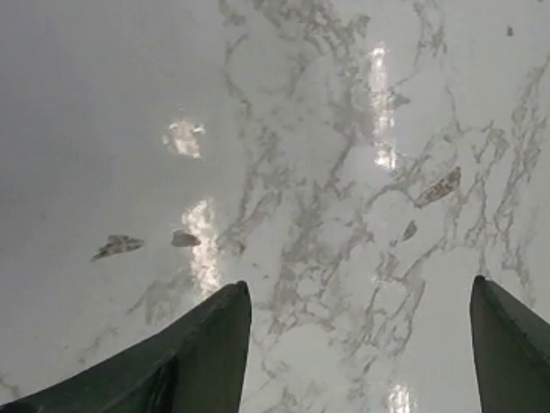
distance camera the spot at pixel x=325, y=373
9.3 inches

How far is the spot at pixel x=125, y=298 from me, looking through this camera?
7.6 inches

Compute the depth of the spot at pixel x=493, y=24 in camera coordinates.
9.3 inches

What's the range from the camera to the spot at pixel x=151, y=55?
7.1 inches

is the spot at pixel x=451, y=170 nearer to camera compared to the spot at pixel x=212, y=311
no

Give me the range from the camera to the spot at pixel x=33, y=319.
7.2 inches

